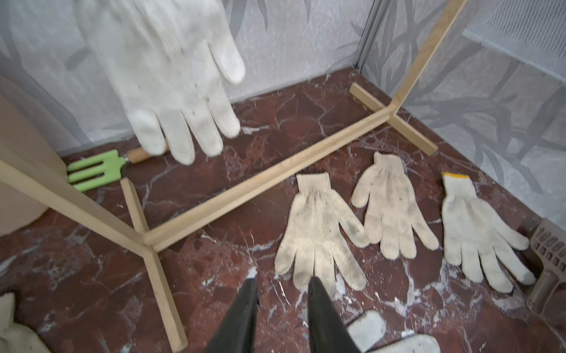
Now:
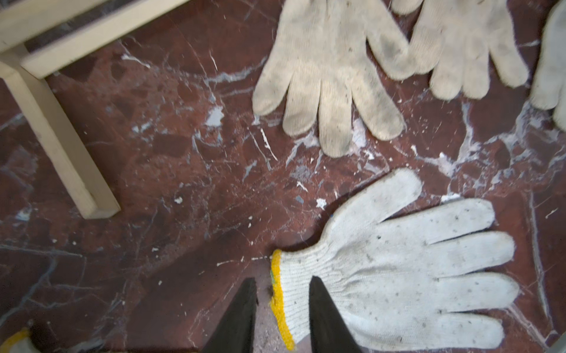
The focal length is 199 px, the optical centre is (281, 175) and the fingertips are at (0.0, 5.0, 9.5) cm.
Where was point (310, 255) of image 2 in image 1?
out of view
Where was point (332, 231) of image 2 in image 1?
out of view
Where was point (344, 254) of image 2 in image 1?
out of view
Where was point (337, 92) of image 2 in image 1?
[325, 257]
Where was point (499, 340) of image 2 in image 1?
out of view
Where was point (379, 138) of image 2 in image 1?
[353, 289]
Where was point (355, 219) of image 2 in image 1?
out of view
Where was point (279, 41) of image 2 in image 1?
[290, 226]
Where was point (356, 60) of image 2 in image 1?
[334, 237]
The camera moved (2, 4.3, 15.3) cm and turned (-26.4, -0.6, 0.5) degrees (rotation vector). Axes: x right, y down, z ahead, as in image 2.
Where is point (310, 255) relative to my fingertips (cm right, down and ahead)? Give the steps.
Same point in image 1: out of view, so can't triangulate
Depth by eye ≈ 16.6 cm
Right of the camera ≈ 2.4 cm
Down from the camera ≈ 6.3 cm
Offset = (right, down, depth) - fingertips = (2.4, 6.3, 16.6) - (0.0, 5.0, 9.5) = (2.4, 1.3, 7.1) cm
Would the fingertips close on that exact spot? no
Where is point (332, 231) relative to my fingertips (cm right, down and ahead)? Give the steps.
Same point in image 1: out of view, so can't triangulate
Depth by eye ≈ 17.1 cm
Right of the camera ≈ 4.3 cm
Down from the camera ≈ 4.5 cm
Offset = (right, down, depth) - fingertips = (4.3, 4.5, 17.1) - (0.0, 5.0, 9.5) = (4.3, -0.5, 7.6) cm
Would the fingertips close on that exact spot? no
